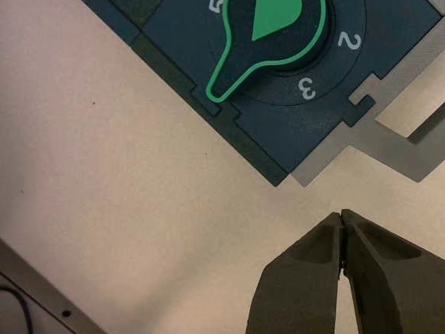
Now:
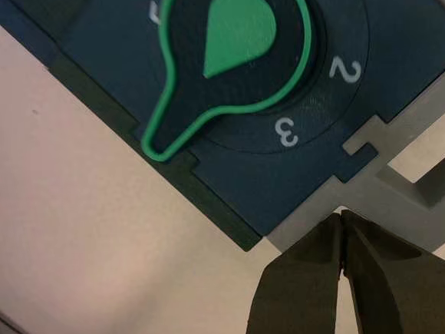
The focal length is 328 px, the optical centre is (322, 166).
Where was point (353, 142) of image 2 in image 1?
[356, 94]
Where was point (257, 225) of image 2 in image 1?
[284, 163]
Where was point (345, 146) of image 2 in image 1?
[350, 98]
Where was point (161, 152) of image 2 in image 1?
[219, 96]
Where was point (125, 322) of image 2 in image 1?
[159, 290]
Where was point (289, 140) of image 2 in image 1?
[309, 94]
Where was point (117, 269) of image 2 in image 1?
[154, 241]
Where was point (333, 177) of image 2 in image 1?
[342, 122]
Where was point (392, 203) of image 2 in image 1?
[387, 140]
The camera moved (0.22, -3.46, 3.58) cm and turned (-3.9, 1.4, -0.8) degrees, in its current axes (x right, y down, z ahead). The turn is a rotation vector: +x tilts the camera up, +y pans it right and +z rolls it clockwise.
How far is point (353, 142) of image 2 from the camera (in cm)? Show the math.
Match in image 1: (356, 94)
Lens distortion: small
With the camera's turn undone = (356, 94) rotated by (3.9, -1.4, 0.8) degrees = (350, 71)
Shift in y = 71 − 142 = -71 px
Pixels from centre = 71 − 166 = -95 px
Depth = (focal length × move down − pixels from centre × move ahead) / shift = (328 × (-3.46) − (-95) × 3.58) / (-71) = (-1134.88 − (-340.1)) / (-71) = -794.78 / (-71) = 11.2 cm
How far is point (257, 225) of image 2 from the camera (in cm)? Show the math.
Match in image 1: (284, 163)
Lens distortion: small
With the camera's turn undone = (284, 163) rotated by (3.9, -1.4, 0.8) degrees = (276, 140)
Shift in y = 140 − 225 = -85 px
Pixels from centre = 140 − 166 = -26 px
Depth = (focal length × move down − pixels from centre × move ahead) / shift = (328 × (-3.46) − (-26) × 3.58) / (-85) = (-1134.88 − (-93.08)) / (-85) = -1041.8 / (-85) = 12.3 cm
